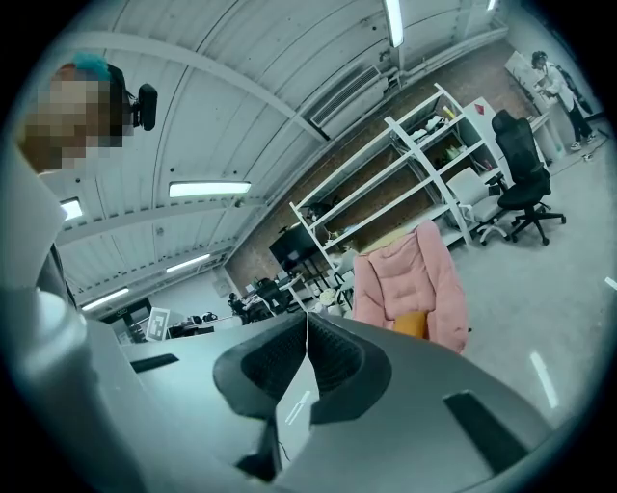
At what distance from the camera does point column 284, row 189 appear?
3.3 metres
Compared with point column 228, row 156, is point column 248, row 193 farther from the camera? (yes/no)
yes
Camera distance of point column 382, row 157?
2.2 metres
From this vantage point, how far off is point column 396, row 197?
2.3 metres
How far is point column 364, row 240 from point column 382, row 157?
1.6 metres
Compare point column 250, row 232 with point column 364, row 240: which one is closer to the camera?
point column 364, row 240
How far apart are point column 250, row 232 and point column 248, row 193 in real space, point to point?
1.5 metres
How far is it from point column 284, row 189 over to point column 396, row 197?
2.4 metres
